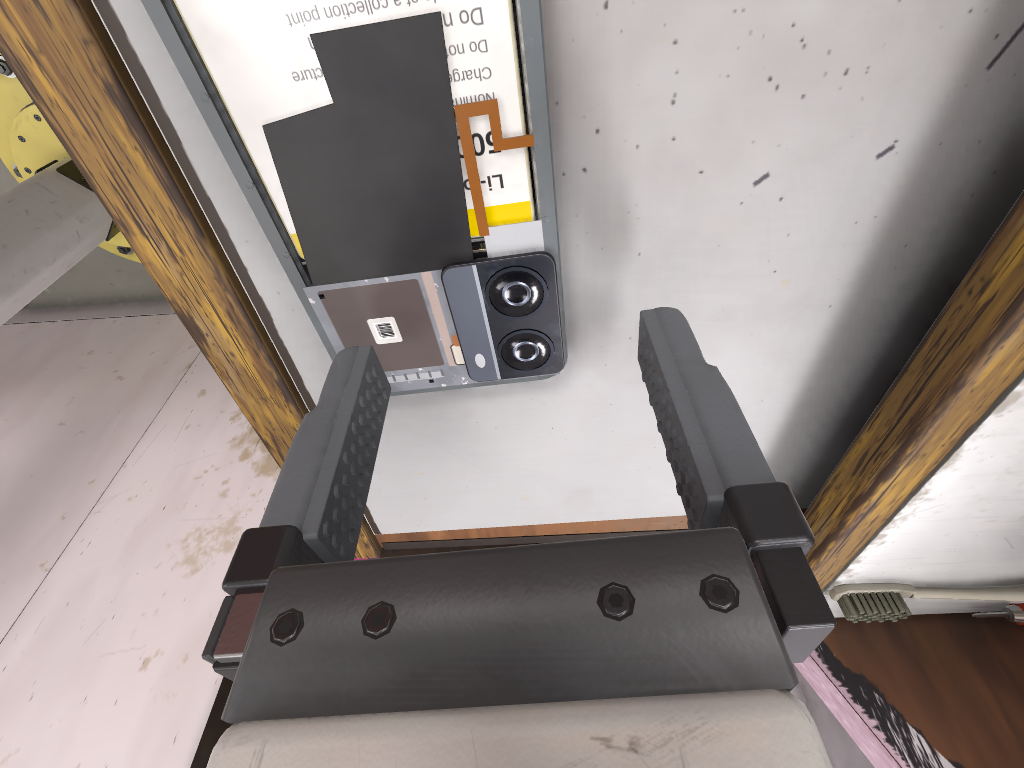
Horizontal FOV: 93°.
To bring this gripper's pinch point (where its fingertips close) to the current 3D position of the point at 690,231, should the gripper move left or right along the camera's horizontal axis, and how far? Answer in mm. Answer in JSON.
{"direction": "right", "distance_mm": 50}

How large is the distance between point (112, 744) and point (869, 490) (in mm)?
623

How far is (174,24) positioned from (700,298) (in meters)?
0.14

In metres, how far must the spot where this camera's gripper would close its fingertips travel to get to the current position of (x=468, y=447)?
0.08

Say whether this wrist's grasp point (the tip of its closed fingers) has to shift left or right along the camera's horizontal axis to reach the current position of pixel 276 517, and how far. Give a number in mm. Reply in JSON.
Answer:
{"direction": "left", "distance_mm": 43}

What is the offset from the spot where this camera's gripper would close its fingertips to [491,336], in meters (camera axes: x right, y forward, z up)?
(-0.005, 0.013, 0.005)

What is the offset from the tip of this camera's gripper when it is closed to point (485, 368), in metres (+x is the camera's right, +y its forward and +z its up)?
(-0.007, 0.022, -0.004)

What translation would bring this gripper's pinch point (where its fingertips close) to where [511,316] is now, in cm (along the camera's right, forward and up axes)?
(0.1, 0.8, 1.0)

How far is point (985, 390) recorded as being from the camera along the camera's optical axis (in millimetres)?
125

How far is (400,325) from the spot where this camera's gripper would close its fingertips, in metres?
0.04

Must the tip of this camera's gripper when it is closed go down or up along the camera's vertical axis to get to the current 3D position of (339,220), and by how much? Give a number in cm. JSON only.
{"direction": "up", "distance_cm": 3.2}

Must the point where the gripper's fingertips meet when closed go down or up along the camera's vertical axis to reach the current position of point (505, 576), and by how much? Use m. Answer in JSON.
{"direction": "down", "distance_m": 0.035}

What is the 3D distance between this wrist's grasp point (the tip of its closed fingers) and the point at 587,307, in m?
0.04

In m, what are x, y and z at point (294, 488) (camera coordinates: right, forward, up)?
(-0.043, 0.095, -0.021)

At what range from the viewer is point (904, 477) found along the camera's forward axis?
152 millimetres

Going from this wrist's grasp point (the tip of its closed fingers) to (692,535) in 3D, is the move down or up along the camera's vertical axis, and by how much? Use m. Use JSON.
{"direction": "down", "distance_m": 0.030}

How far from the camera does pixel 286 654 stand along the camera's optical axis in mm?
63

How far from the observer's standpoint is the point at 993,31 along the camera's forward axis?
0.10 m

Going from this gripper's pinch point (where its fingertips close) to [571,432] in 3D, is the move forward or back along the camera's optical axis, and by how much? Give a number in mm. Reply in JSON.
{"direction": "forward", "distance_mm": 61}

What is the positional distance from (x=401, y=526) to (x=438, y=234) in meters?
0.16
